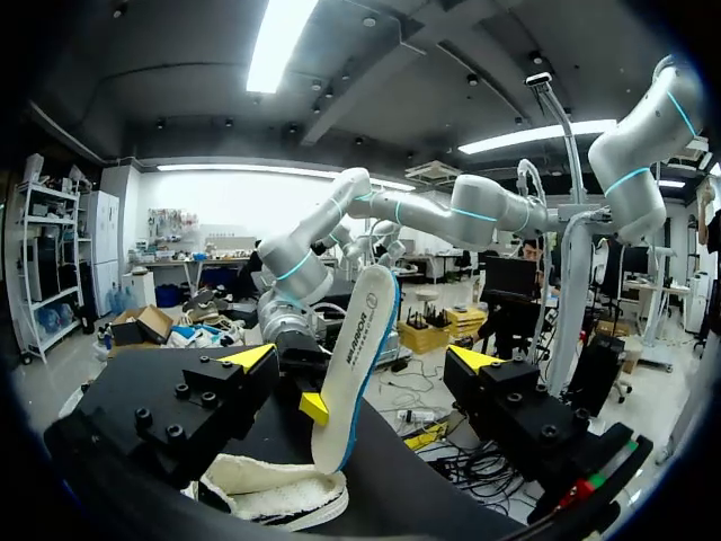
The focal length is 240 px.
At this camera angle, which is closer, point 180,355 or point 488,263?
point 180,355

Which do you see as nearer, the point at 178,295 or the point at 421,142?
the point at 178,295

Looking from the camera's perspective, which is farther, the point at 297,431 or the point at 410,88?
the point at 410,88

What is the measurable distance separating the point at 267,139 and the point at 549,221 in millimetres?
4644

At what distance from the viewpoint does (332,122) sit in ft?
10.606

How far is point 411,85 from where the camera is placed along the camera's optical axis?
264.5cm

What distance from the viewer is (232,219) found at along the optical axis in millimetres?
4097

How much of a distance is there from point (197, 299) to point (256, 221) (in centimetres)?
350.9

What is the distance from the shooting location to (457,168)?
4764 millimetres

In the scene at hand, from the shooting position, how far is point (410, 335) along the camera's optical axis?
7.291 ft

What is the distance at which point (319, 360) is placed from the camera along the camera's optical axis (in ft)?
1.060

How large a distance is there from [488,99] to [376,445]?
413.6cm

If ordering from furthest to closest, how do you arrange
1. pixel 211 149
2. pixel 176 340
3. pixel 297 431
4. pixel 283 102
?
pixel 211 149, pixel 283 102, pixel 176 340, pixel 297 431

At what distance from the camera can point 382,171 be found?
5115 millimetres

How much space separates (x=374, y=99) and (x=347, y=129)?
1.201m

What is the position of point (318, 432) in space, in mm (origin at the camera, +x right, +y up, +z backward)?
(-52, -196, -224)

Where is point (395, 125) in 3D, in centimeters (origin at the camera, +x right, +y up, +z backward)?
(63.0, 262.9, -394.7)

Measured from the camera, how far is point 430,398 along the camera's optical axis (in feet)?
4.765

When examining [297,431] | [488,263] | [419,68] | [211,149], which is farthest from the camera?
[211,149]

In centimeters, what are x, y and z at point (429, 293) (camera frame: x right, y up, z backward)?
(89.7, -39.2, -309.0)

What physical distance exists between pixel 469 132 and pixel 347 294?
4.176 meters

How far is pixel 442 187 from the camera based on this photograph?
5945 millimetres

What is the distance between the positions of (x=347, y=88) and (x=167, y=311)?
4137mm
